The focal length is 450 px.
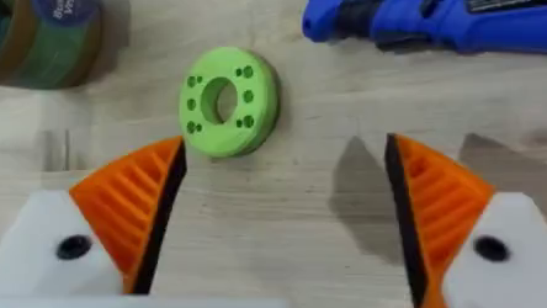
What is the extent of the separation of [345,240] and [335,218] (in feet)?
0.054

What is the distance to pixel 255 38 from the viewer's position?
36.4cm

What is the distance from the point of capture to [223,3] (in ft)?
1.259

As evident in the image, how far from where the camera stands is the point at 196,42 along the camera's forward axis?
398mm

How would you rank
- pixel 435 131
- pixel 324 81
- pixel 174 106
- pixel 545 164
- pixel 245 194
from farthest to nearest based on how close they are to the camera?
pixel 174 106, pixel 245 194, pixel 324 81, pixel 435 131, pixel 545 164

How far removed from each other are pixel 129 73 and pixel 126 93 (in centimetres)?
2.0

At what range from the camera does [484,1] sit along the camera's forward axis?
9.24 inches

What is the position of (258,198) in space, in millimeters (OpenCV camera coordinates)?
(-12, 35, 356)

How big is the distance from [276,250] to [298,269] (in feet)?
0.072

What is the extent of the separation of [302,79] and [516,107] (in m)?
0.146

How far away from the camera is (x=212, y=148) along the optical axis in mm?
356

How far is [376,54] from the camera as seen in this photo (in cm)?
31.0

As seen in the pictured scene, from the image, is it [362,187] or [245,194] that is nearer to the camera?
[362,187]

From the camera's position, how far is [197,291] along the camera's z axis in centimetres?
38.1

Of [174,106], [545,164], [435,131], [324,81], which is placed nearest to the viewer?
[545,164]

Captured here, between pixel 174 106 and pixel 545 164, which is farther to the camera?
pixel 174 106

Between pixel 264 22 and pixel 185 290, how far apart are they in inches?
9.21

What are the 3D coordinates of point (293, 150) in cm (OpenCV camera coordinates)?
(1.5, -0.3, 34.1)

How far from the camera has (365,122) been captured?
0.313 meters

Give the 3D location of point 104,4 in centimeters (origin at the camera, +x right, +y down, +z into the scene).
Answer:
(-18.1, -16.0, 46.9)

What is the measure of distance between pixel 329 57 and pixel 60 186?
13.07 inches

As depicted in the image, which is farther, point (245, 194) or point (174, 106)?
point (174, 106)

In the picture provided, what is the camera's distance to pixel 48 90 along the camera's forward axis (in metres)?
0.514
